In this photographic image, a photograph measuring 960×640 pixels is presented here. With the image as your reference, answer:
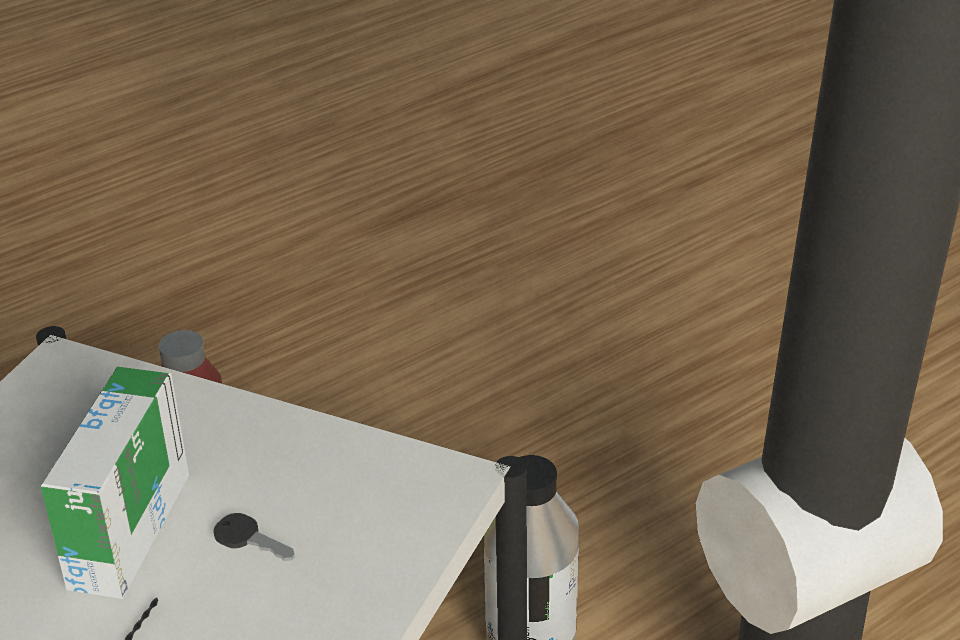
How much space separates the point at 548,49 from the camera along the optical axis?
65.41 inches

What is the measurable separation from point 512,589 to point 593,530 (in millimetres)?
228

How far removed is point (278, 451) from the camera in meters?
0.846

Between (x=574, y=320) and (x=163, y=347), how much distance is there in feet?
1.168

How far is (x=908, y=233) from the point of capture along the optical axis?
26.89 inches

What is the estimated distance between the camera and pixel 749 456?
45.43 inches

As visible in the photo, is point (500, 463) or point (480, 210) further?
point (480, 210)

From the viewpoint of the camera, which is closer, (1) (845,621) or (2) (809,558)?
(2) (809,558)

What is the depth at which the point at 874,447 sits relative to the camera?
764mm

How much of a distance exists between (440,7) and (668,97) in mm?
310

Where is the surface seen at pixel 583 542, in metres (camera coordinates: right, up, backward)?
(0.071, -0.152, -1.088)

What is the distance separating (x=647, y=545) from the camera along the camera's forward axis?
1084 mm

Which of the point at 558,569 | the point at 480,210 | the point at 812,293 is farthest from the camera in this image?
the point at 480,210

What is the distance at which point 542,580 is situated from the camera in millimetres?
947

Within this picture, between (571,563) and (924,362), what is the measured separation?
0.419 metres

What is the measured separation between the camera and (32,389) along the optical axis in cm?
89.2

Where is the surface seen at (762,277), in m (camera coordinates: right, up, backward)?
(0.235, 0.035, -1.330)
